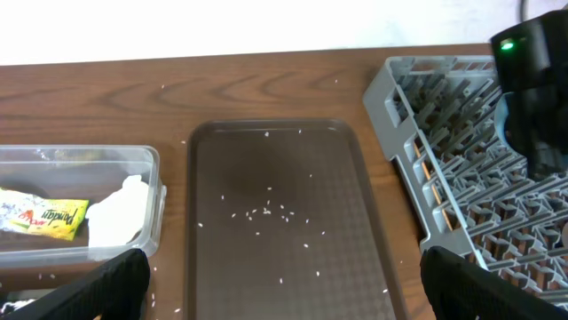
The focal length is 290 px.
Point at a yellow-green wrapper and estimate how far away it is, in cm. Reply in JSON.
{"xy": [44, 216], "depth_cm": 39.0}
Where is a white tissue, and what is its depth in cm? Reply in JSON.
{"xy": [116, 209], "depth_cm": 39.2}
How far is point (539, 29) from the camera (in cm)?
25.0
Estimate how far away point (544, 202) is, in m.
0.519
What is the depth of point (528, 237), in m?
0.484
